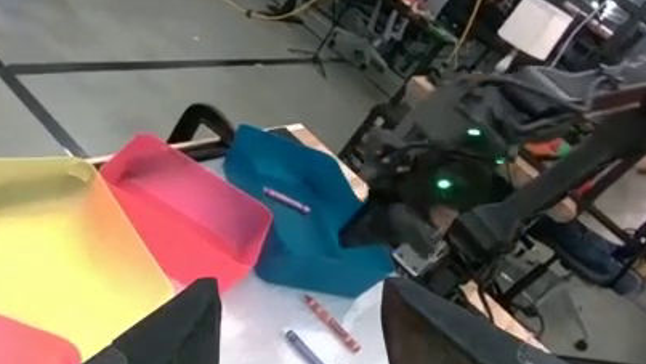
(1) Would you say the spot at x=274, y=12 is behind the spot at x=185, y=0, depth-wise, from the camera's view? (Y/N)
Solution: Y
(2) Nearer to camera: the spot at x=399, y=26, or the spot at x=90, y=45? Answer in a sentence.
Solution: Out of the spot at x=399, y=26 and the spot at x=90, y=45, closest to the camera is the spot at x=90, y=45.
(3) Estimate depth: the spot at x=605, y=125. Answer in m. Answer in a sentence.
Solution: Along the camera's viewing axis, the spot at x=605, y=125 is 0.73m out.
